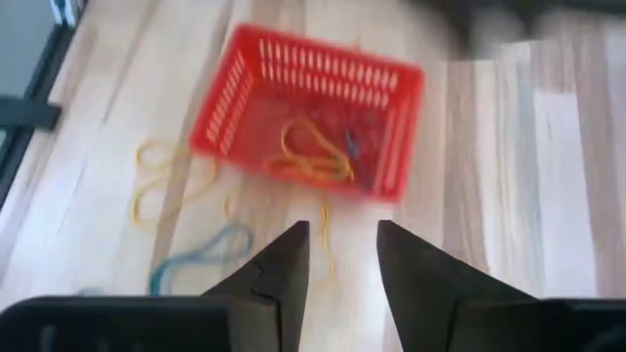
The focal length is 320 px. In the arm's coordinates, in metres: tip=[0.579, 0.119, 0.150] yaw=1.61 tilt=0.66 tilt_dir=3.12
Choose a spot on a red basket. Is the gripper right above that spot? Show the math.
Red basket: at (288, 78)
Where the gripper would land: (318, 256)
Error right in the image ≈ -0.028 m
Error up in the image ≈ 0.153 m
Image right, in the arm's axes = (cos(yaw), sin(yaw)) = (cos(1.61), sin(1.61)) = (-0.039, 0.999)
Image up, in the arm's axes = (-sin(yaw), cos(yaw)) = (-0.999, -0.039)
Move = error right × image right + error up × image up = -0.028 × (-0.039, 0.999) + 0.153 × (-0.999, -0.039) = (-0.152, -0.034) m
Target = tip + move = (0.579, 0.119) + (-0.152, -0.034) = (0.427, 0.085) m
Length of the move = √((-0.152)² + (-0.034)²) = 0.156 m
Lined up (within 0.02 m)? 0.156 ≥ 0.02, so no
